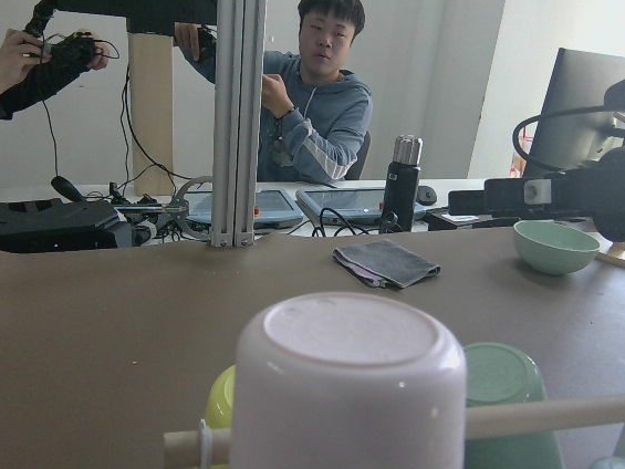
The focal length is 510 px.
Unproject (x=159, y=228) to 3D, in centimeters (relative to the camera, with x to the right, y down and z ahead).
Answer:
(-31.9, -1.3, 106.9)

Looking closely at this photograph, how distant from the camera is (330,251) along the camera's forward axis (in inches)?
32.97

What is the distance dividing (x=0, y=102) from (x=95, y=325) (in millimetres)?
880

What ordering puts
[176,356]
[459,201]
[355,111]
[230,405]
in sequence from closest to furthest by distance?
1. [230,405]
2. [459,201]
3. [176,356]
4. [355,111]

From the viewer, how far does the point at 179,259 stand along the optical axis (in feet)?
2.463

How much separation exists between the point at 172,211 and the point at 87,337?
558 mm

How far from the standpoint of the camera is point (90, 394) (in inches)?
18.32

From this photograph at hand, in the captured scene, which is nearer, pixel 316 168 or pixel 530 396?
pixel 530 396

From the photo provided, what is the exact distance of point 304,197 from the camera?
1348 mm

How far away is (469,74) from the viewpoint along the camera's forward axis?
2.585 m

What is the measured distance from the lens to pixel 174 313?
0.612 m

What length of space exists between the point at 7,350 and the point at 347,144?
4.357 ft

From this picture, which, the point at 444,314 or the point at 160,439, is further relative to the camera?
the point at 444,314

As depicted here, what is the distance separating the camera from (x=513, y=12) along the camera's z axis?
7.916 ft

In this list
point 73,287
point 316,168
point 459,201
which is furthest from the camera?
point 316,168

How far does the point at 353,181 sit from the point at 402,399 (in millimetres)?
1534

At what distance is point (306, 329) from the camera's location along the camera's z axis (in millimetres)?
136

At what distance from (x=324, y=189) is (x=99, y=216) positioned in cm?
72.5

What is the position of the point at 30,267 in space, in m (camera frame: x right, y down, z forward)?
(-0.379, 0.044, 0.683)

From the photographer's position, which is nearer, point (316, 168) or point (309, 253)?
point (309, 253)

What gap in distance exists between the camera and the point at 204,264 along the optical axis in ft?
2.437

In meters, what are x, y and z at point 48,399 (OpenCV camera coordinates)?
(-0.236, 0.148, 0.452)

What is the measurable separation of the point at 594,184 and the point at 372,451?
0.304m
